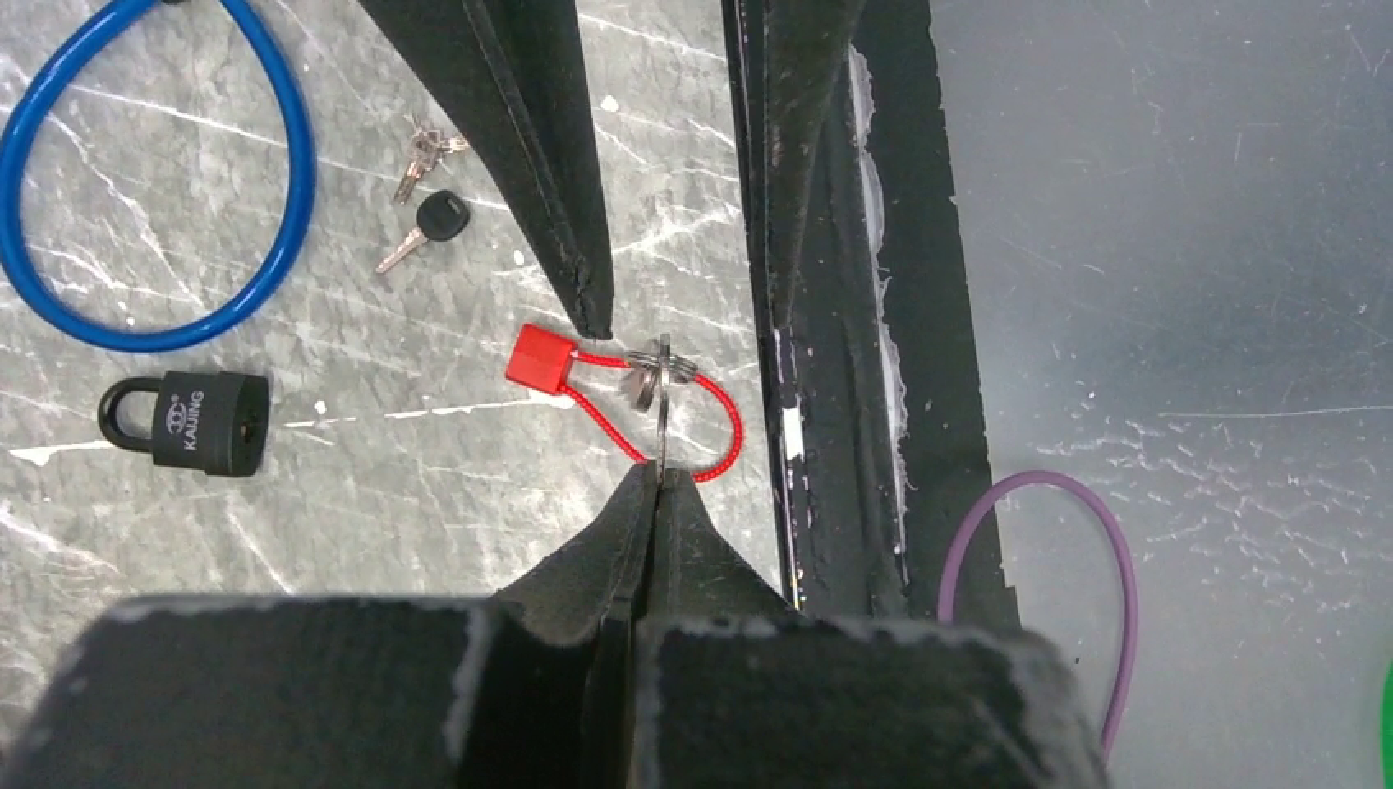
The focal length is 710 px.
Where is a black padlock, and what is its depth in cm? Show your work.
Location: (211, 426)
Edges: (99, 424), (268, 424)
Apparent size = 268 - 99 = 169 px
Real size ≈ 9.1 cm
Depth = focal length × real size / apparent size = 710 × 9.1 / 169 = 38.2 cm
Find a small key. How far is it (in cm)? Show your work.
Location: (442, 214)
Edges: (381, 261), (463, 200)
Apparent size = √((463 - 381)² + (261 - 200)²) = 102 px
Real size ≈ 5.9 cm
Depth = focal length × real size / apparent size = 710 × 5.9 / 102 = 41.1 cm
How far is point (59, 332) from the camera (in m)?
0.406
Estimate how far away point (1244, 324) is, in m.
0.420
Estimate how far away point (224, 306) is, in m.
0.409
